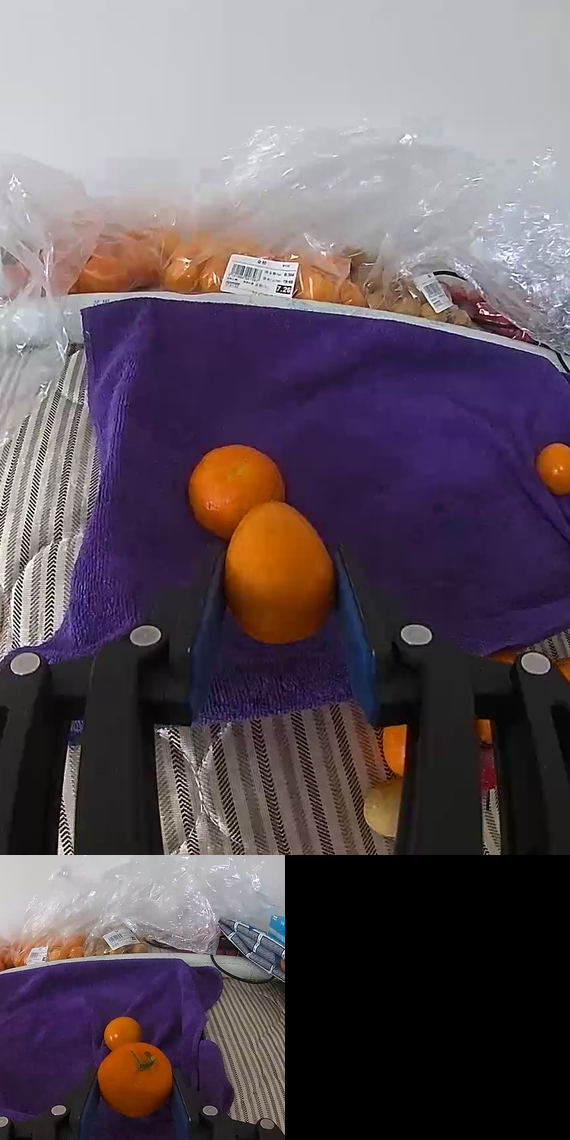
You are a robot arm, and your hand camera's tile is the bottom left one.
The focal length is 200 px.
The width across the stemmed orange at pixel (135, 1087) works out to 42 mm.
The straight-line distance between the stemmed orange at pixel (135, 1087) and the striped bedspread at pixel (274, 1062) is 162 mm.
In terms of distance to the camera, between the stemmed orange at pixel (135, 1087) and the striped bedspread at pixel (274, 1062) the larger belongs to the striped bedspread.
